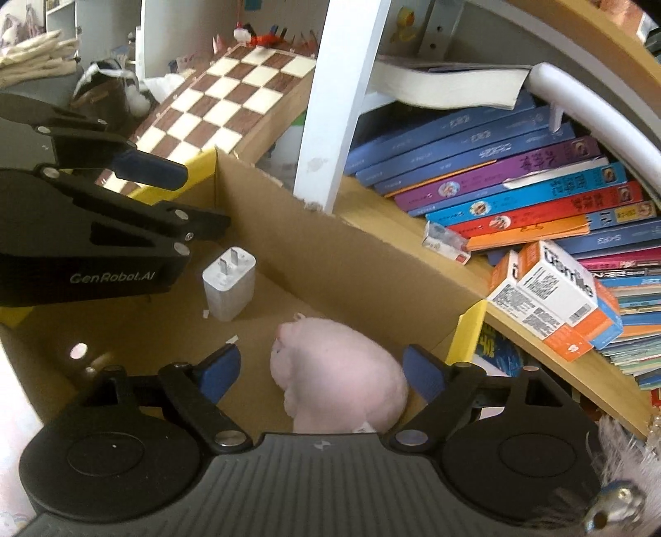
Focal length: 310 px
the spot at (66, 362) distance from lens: 18.4 cm
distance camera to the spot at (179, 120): 27.7 cm
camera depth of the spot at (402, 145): 30.3 cm
